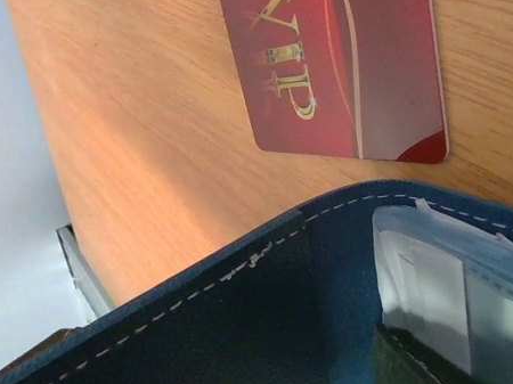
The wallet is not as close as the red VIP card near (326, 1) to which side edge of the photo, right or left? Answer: right
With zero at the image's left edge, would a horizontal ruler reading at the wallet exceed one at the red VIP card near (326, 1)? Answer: no
